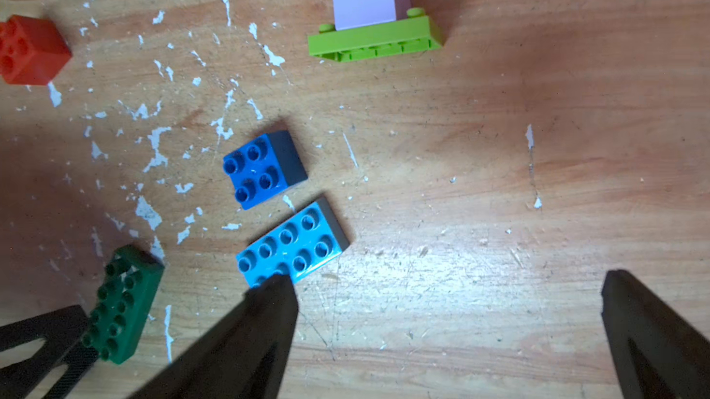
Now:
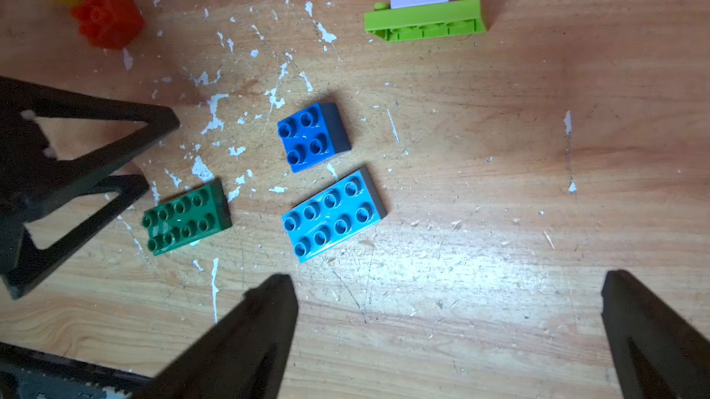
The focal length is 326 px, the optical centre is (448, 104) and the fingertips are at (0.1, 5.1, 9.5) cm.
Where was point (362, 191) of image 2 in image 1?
[320, 223]
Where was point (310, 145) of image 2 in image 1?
[260, 179]
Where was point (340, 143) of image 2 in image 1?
[293, 175]
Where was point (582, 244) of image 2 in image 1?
[550, 260]
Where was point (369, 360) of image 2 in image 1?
out of view
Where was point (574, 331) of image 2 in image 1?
[548, 349]
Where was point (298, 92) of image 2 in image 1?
[247, 120]
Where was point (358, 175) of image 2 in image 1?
[315, 206]
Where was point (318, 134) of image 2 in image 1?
[268, 168]
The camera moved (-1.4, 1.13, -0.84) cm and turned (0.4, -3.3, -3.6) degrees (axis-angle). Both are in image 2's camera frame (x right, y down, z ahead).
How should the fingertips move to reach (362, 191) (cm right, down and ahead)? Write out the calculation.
In image 1: (320, 223)
Lens distortion: small
With the camera's turn undone = (320, 223) rotated by (-0.4, 3.3, 3.6) degrees = (334, 215)
Disparity in x = 334 - 362 = -28 px
Pixels from centre = 334 - 448 = -114 px
Depth = (focal length * move right - pixels from centre * move ahead) / disparity = (326 * (-1.4) - (-114) * (-0.84)) / (-28) = (-456.4 - 95.76) / (-28) = -552.16 / (-28) = 19.7 cm
Right of the camera ≈ -5.2 cm
Down from the camera ≈ 4.9 cm
From the fingertips = (right, down, depth) - fingertips = (-5.2, 4.9, 19.7) - (0.1, 5.1, 9.5) = (-5.3, -0.2, 10.2) cm
If I closed now, would that point be between the fingertips? no
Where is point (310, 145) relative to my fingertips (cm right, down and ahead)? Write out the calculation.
In image 1: (260, 179)
Lens distortion: small
With the camera's turn undone = (260, 179) rotated by (-0.4, 3.3, 3.6) degrees = (280, 168)
Disparity in x = 280 - 310 = -30 px
Pixels from centre = 280 - 448 = -168 px
Depth = (focal length * move right - pixels from centre * move ahead) / disparity = (326 * (-1.4) - (-168) * (-0.84)) / (-30) = (-456.4 - 141.12) / (-30) = -597.52 / (-30) = 19.9 cm
Right of the camera ≈ -8.4 cm
Down from the camera ≈ 2.3 cm
From the fingertips = (right, down, depth) - fingertips = (-8.4, 2.3, 19.9) - (0.1, 5.1, 9.5) = (-8.5, -2.8, 10.4) cm
If I closed now, would that point be between the fingertips? no
